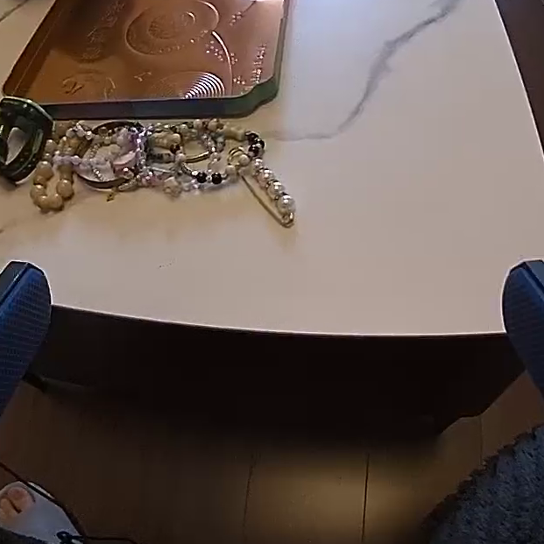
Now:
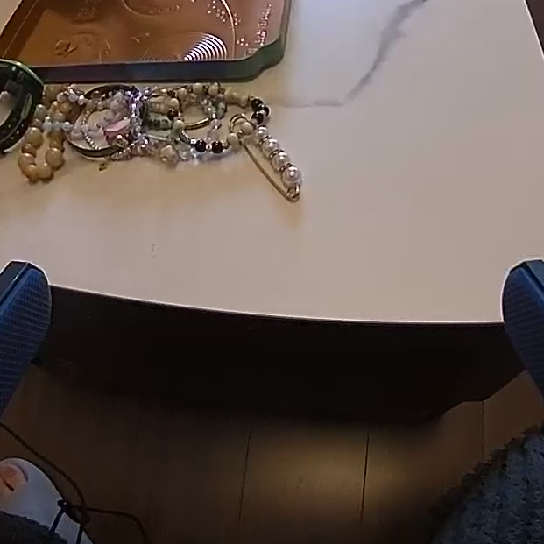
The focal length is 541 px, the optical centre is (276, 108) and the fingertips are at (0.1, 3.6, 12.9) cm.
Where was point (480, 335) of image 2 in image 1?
[476, 343]
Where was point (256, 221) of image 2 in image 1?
[253, 245]
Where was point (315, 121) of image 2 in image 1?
[308, 152]
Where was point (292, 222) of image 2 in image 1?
[287, 246]
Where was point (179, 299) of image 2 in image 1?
[182, 317]
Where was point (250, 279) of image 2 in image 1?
[249, 299]
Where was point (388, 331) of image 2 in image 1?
[379, 344]
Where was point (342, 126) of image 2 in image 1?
[334, 157]
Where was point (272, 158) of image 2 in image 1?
[267, 187]
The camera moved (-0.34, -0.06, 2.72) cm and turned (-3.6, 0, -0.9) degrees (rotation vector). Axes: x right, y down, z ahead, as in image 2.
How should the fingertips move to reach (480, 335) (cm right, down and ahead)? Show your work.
Same point in image 1: (476, 343)
Lens distortion: too large to triangulate
Depth ≈ 26.7 cm
Right of the camera ≈ 11.4 cm
Down from the camera ≈ 12.7 cm
From the fingertips = (right, down, depth) − fingertips = (11.4, 12.7, 26.7) − (0.1, 3.6, 12.9) = (11.3, 9.1, 13.8) cm
If I closed now, would that point be between the fingertips? no
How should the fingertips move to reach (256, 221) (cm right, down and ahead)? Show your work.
Same point in image 1: (253, 245)
Lens distortion: too large to triangulate
Depth ≈ 31.4 cm
Right of the camera = (x − centre x) × depth / focal length = (256 − 276) × 31.4 / 541 = -1.2 cm
Down from the camera = (y − centre y) × depth / focal length = (221 − 108) × 31.4 / 541 = 6.6 cm
From the fingertips = (right, down, depth) − fingertips = (-1.2, 6.6, 31.4) − (0.1, 3.6, 12.9) = (-1.3, 3.0, 18.5) cm
If I closed now, would that point be between the fingertips? no
